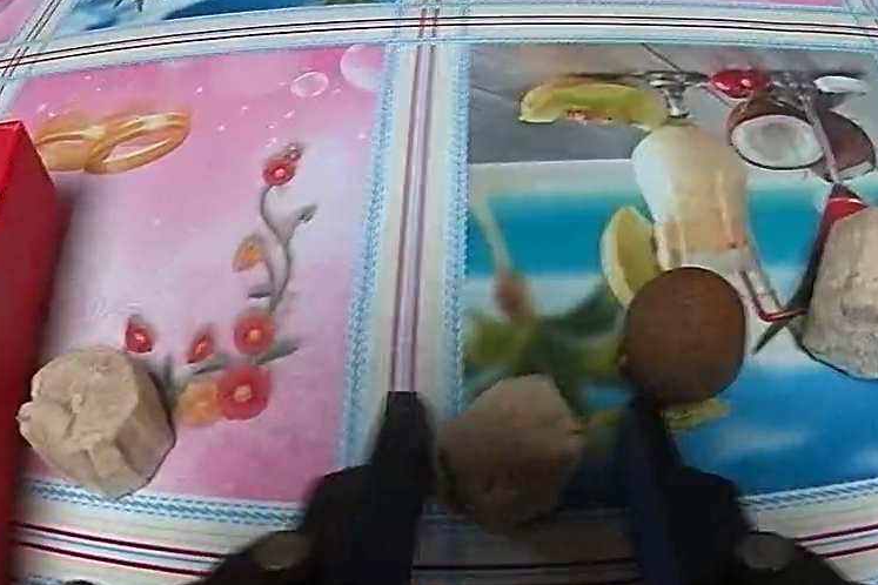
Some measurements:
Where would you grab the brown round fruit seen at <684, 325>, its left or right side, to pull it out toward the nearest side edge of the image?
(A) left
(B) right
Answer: (B)
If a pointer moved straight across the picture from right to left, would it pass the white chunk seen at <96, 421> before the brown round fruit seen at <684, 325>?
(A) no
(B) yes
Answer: (A)
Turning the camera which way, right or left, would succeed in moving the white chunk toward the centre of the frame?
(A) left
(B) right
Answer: (A)
